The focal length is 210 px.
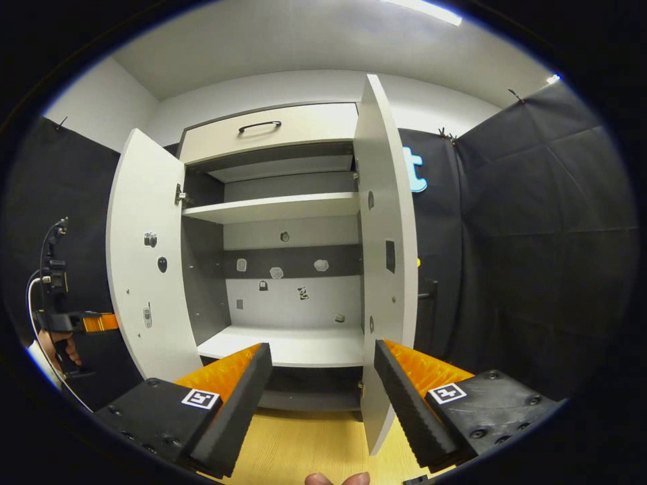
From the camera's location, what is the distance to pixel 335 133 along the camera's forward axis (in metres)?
0.37

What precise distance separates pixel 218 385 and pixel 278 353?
444 millimetres

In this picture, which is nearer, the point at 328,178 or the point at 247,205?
the point at 247,205

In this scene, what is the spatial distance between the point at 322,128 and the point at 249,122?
0.18 metres

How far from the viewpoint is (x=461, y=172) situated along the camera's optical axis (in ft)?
1.93

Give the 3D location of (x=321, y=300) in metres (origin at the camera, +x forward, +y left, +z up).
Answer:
(0.598, 0.007, -0.197)

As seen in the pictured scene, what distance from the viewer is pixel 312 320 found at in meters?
0.60

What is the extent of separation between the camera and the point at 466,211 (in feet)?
1.97

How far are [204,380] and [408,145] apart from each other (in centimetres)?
81.2

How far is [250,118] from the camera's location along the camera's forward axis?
1.231 ft

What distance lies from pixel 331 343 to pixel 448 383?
49.1cm

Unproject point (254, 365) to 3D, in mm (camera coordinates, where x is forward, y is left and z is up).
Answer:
(94, 41, -81)

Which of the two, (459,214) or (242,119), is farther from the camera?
(459,214)

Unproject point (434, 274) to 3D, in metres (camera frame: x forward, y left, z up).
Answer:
(0.623, -0.387, -0.117)

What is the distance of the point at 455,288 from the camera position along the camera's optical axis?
24.36 inches

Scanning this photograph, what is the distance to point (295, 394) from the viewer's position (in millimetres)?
432

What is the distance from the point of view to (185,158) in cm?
38.4

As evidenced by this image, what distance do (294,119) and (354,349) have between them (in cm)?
64.5

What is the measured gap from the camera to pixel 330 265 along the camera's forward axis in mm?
591

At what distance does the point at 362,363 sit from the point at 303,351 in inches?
6.21

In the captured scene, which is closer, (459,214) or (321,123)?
(321,123)
